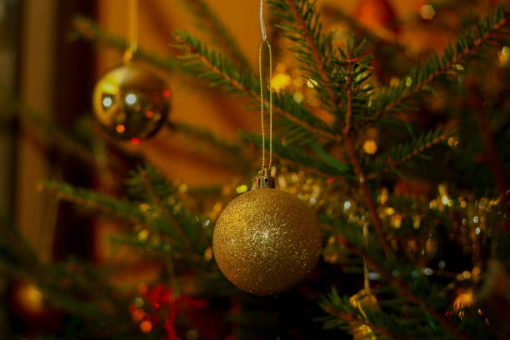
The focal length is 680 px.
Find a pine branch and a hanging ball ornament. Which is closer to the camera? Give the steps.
Pine branch: at (355, 158), depth ≈ 41.2 cm
Hanging ball ornament: at (267, 240), depth ≈ 36.7 cm
Comparison: 36.7 < 41.2
Answer: hanging ball ornament
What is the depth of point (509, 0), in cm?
37.2
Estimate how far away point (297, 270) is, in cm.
37.2
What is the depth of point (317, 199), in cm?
49.1
